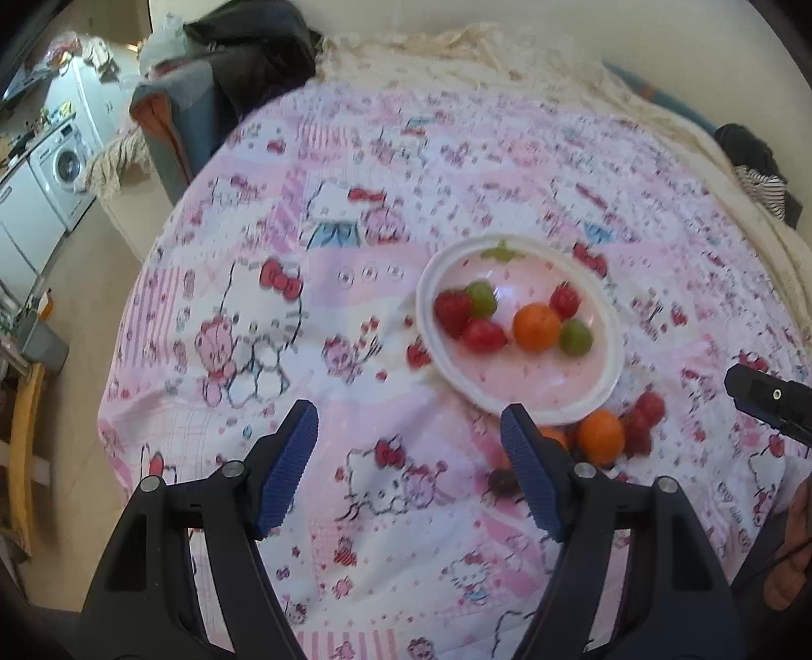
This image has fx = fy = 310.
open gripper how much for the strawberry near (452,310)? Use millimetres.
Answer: 33 mm, roughly.
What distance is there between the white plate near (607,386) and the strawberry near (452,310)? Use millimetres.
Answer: I get 147 mm.
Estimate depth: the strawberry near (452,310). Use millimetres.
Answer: Roughly 246 mm.
